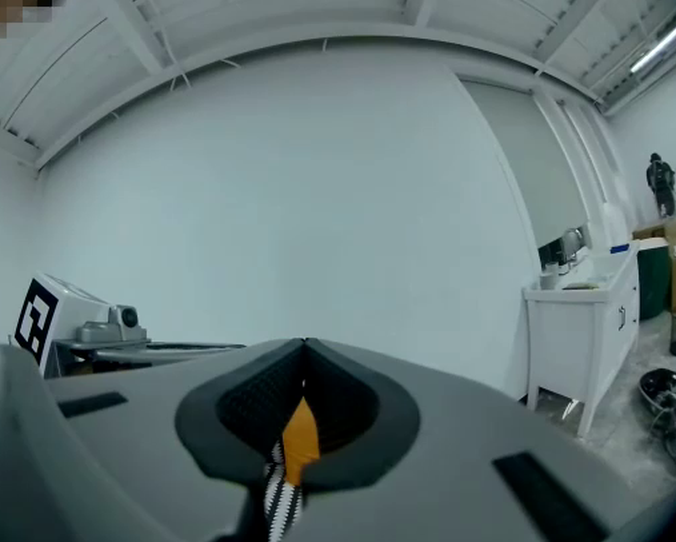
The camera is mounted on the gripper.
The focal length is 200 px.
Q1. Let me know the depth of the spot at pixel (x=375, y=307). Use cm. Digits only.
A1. 92.8

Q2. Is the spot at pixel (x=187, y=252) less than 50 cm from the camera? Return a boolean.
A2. false

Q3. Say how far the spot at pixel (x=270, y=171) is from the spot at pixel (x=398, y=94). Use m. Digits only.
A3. 0.961

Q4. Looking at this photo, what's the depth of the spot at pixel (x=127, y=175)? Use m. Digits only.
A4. 0.808

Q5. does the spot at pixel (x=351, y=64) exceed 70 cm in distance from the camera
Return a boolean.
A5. true

